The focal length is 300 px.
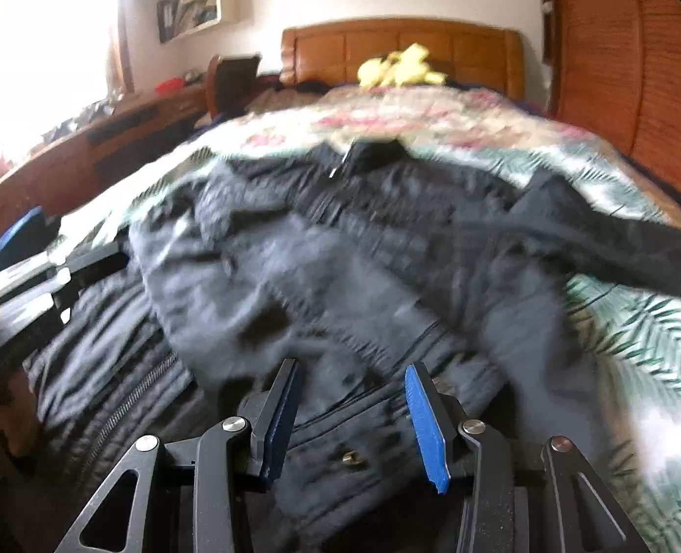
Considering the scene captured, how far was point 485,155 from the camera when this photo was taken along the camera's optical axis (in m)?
0.502

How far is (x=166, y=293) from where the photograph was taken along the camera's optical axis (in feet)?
0.708

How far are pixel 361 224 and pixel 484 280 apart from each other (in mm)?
140

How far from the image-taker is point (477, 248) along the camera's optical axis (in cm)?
24.1

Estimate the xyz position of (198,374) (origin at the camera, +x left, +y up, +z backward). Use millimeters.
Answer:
(80, -54, -149)

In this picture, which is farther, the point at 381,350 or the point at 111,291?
the point at 111,291

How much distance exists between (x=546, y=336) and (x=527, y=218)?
0.534 feet

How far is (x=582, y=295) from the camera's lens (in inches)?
7.75

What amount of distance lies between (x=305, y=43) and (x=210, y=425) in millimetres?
2021

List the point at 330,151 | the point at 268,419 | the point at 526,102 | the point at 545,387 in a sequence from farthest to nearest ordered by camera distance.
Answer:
the point at 526,102 > the point at 330,151 > the point at 545,387 > the point at 268,419

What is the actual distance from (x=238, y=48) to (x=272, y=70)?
1.145 feet

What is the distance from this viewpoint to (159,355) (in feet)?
0.578

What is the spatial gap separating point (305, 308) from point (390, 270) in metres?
0.081

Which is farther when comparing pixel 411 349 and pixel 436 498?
pixel 411 349

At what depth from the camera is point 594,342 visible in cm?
16.2

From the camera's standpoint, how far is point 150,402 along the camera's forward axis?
0.471 ft

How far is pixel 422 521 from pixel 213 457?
92 mm

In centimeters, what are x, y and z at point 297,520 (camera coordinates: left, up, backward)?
(1.9, -9.9, -9.3)

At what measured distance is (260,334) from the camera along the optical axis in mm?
170

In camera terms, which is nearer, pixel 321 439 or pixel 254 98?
pixel 321 439

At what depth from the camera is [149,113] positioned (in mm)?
1198

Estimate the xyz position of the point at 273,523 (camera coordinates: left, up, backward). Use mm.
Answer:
(29, -101, -91)

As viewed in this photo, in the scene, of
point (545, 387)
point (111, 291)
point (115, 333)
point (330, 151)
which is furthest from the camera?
point (330, 151)
